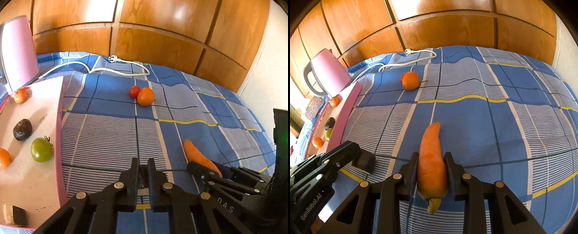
- Depth of the red tomato @ (134, 91) from the viewer in millimetres? Number only.
= 264
- Next, the distance between the red tomato @ (134, 91) and the pink tray @ (60, 149). In millimetres, please. Number only.
= 187
- Guess how far the green tomato @ (41, 149) is from the lens. In millimetres, please. Number only.
= 105
- Any idea how far the spot at (95, 48) is from the green tomato @ (41, 149) in millimetres? Number only.
= 423
- What is the distance between the camera and the spot at (214, 65) in millimetres? Number only.
= 486
- If I'm looking through this camera, how far away is the pink tray @ (60, 149) in millimetres? Number only.
= 137
- Range to the spot at (201, 110) in millimetres? Number only.
= 296
